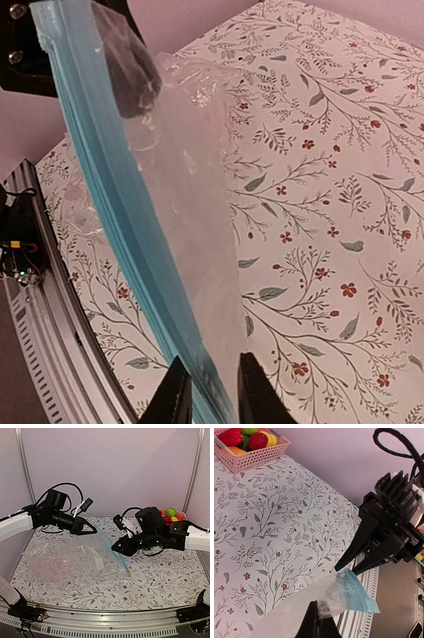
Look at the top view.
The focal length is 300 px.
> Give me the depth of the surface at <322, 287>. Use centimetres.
29.8 cm.
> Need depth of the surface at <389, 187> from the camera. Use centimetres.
Approximately 32.2 cm.
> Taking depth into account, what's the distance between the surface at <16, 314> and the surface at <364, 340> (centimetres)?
That's roughly 49.8 cm.
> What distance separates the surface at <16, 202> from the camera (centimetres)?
50.7 cm or so.
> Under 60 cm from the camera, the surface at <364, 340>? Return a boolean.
True
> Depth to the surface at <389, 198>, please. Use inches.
Around 12.4 in.
